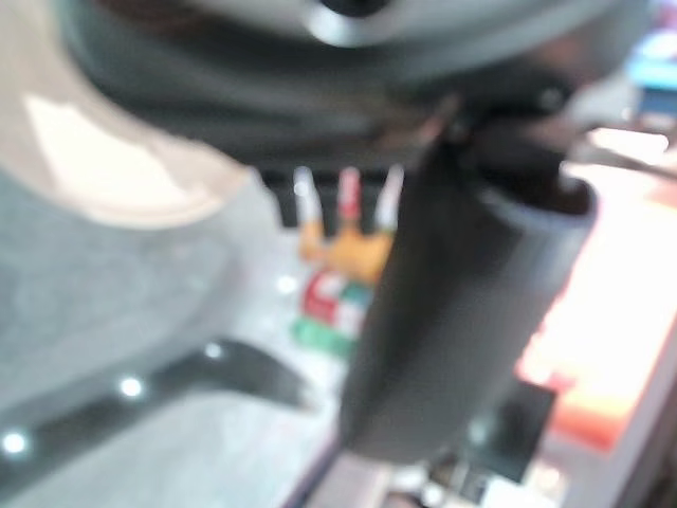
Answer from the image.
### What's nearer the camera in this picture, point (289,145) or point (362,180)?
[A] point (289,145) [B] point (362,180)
[A] point (289,145)

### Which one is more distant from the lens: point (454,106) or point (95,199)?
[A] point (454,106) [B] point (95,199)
[B] point (95,199)

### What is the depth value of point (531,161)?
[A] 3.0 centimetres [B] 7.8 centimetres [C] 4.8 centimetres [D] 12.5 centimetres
[C] 4.8 centimetres

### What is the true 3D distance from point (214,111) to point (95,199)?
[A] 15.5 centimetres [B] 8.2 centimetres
[A] 15.5 centimetres

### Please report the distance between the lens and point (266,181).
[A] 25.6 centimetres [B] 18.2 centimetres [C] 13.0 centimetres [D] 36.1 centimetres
[C] 13.0 centimetres

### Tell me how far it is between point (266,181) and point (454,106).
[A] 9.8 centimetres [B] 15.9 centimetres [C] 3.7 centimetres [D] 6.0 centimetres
[A] 9.8 centimetres

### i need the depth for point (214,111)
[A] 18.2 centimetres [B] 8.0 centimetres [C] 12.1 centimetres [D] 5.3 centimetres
[D] 5.3 centimetres

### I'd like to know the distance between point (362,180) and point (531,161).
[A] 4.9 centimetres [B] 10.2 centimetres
[B] 10.2 centimetres

